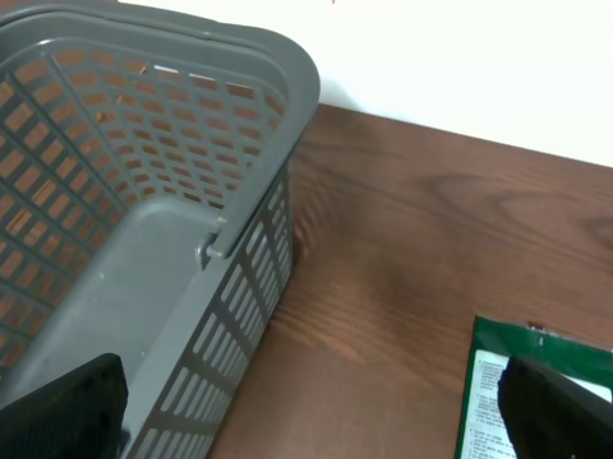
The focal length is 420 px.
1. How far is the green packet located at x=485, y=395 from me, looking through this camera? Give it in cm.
41.0 cm.
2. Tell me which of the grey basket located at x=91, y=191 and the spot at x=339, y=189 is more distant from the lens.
The spot at x=339, y=189.
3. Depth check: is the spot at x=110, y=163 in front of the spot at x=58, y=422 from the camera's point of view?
No.
